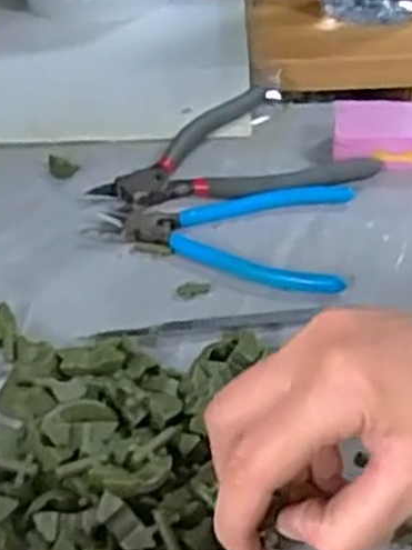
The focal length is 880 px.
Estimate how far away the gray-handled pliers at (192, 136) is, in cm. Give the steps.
Edges: (92, 194), (380, 156)
True size across the line of sight ≈ 18.7 cm
Size in pixels = √((380 - 92)² + (194 - 156)²) = 290 px
Distance = focal length × true size / size in pixels = 880 × 18.7 / 290 = 56.7 cm
